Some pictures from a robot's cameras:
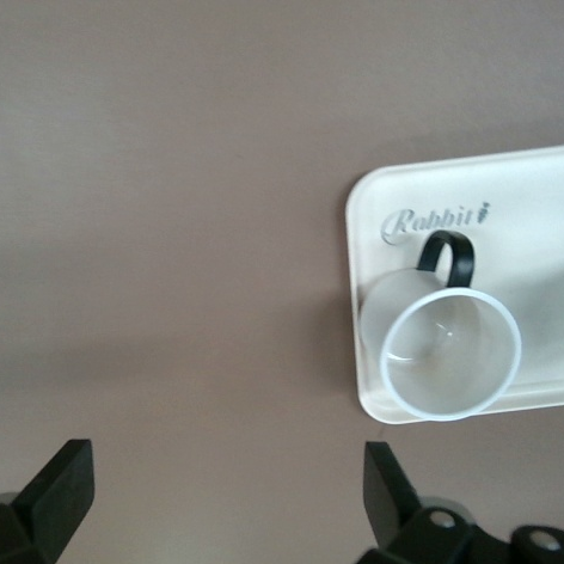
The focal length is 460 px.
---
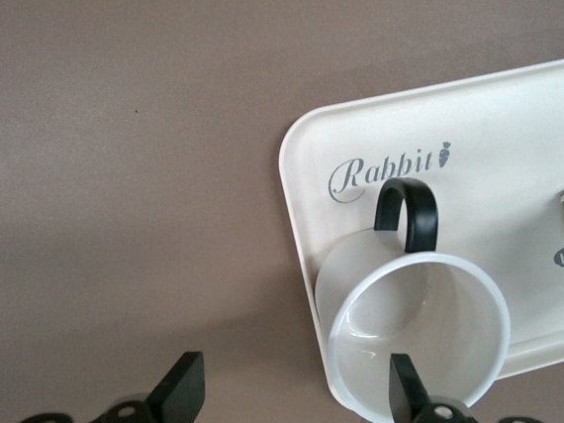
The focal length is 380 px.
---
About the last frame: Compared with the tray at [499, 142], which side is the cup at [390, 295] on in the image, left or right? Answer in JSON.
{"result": "left"}

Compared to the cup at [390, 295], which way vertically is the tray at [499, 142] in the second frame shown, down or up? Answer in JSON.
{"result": "up"}

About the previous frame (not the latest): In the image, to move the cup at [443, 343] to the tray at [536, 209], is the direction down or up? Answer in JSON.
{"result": "up"}

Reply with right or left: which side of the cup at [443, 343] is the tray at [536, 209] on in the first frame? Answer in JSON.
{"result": "right"}

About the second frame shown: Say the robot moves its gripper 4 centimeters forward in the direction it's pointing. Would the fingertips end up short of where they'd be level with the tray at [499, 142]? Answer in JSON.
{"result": true}

